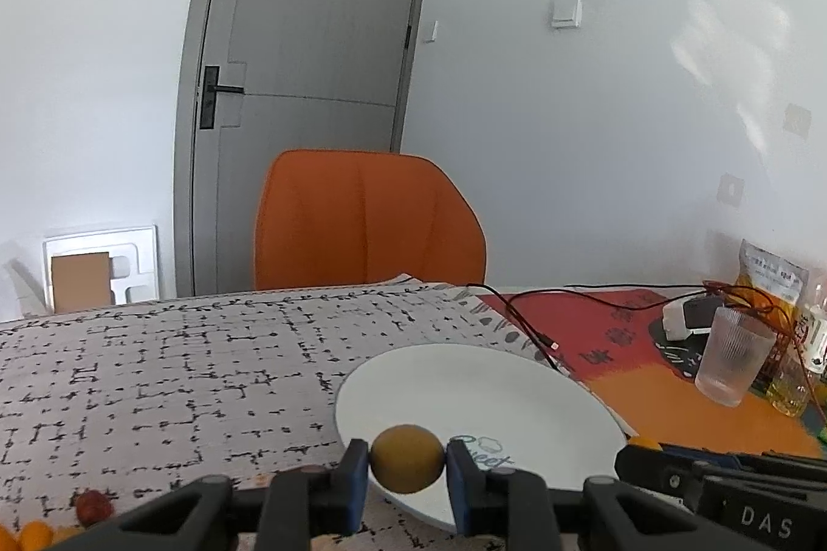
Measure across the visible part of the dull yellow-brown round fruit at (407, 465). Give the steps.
Real size ≈ 2.3 cm
Endpoints: (407, 424), (407, 494)
Apparent size = 494 - 424 = 70 px
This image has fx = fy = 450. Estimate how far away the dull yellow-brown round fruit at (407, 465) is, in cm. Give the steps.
Depth = focal length · real size / apparent size = 450 · 2.3 / 70 = 14.8 cm
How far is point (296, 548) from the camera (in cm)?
6.9
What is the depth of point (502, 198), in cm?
127.1
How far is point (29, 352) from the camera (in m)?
0.333
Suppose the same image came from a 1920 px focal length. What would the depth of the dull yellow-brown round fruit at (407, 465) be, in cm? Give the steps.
Depth = focal length · real size / apparent size = 1920 · 2.3 / 70 = 63.1 cm
